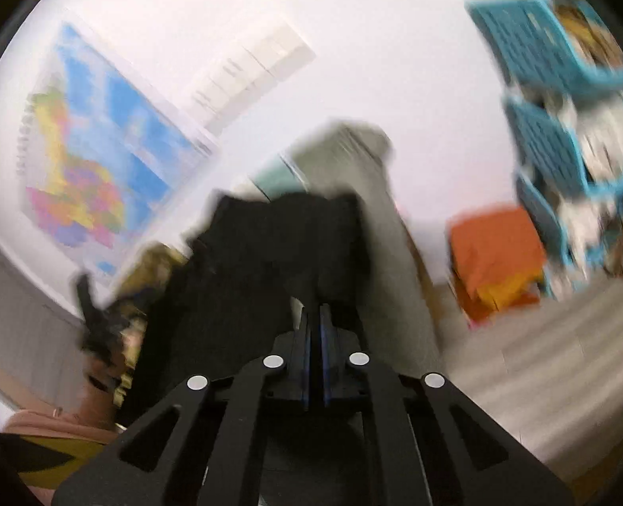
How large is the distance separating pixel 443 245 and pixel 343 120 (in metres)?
0.491

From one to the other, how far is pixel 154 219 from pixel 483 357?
108.5 centimetres

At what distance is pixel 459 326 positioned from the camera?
70.4 centimetres

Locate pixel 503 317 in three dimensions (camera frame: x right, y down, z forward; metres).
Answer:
(0.640, 0.220, 0.613)

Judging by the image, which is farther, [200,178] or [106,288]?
[106,288]

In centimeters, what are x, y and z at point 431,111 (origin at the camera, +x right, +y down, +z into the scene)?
(24.0, -28.3, 39.0)

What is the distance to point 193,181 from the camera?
504 mm

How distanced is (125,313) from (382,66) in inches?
24.76

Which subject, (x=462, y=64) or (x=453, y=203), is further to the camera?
(x=453, y=203)

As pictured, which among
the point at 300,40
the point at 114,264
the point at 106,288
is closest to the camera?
the point at 300,40

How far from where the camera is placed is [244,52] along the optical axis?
307mm

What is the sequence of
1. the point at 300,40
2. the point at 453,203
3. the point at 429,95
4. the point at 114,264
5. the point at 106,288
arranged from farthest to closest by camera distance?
the point at 106,288 > the point at 114,264 > the point at 453,203 > the point at 429,95 > the point at 300,40

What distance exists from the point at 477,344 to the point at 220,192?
0.885m

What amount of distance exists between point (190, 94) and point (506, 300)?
0.878m

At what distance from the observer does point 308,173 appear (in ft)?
1.554

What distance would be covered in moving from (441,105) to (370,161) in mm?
206

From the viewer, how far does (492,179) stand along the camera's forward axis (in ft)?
1.618

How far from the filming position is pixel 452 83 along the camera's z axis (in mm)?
336

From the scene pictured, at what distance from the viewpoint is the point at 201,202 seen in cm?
55.0

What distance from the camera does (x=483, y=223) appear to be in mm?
573

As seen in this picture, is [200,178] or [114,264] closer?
[200,178]

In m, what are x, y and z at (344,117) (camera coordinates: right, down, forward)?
(0.063, -0.257, 0.413)

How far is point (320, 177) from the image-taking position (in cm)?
46.9
